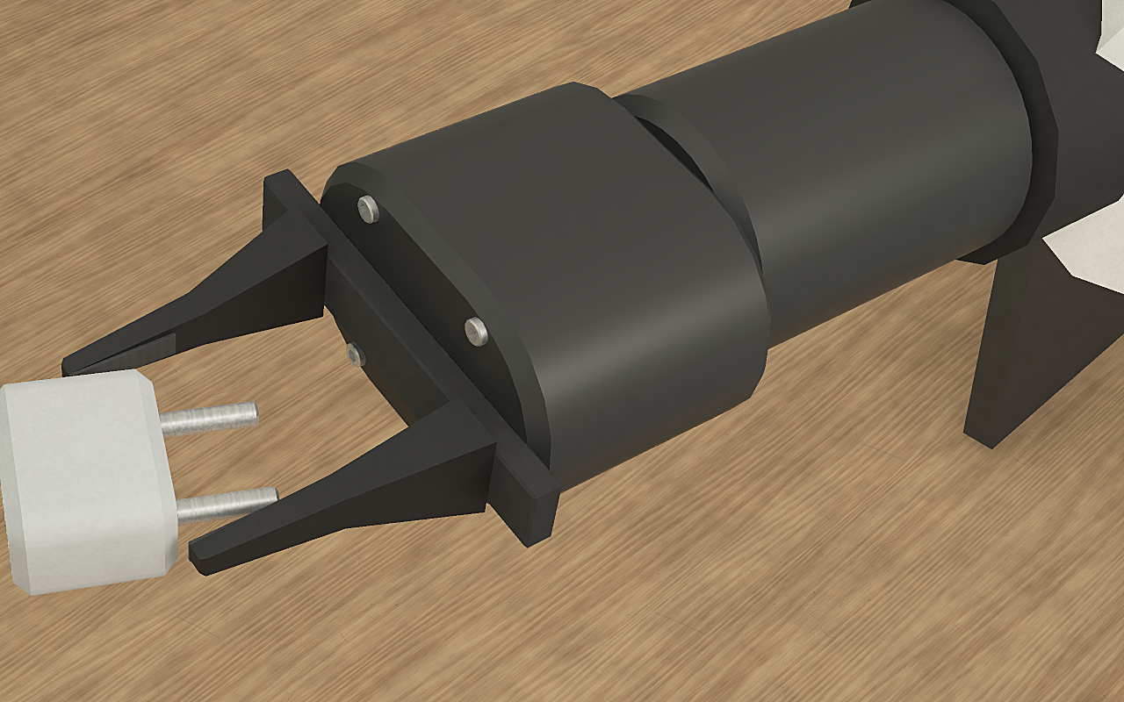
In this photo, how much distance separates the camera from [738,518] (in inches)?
76.97

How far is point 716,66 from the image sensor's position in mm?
376

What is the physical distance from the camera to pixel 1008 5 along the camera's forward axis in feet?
1.278

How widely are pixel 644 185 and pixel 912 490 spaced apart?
1682mm

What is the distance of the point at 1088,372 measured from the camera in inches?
83.52

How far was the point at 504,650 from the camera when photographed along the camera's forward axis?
1.826 m

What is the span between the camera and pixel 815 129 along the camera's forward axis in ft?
1.195

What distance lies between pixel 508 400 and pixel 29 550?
0.082m

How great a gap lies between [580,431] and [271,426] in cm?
174.8

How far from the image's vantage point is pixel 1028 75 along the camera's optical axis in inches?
15.30

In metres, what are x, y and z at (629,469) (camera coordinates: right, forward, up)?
(0.070, 2.005, -0.123)

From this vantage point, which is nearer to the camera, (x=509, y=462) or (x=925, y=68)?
(x=509, y=462)

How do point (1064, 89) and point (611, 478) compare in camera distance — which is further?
point (611, 478)

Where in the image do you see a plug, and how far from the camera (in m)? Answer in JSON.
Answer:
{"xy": [102, 480], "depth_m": 0.307}

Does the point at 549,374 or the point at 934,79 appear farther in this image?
the point at 934,79

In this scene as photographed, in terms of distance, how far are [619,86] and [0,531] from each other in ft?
3.347

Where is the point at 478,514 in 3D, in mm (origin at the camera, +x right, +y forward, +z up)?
(-85, 1957, -166)

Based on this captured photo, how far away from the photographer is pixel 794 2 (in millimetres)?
2689
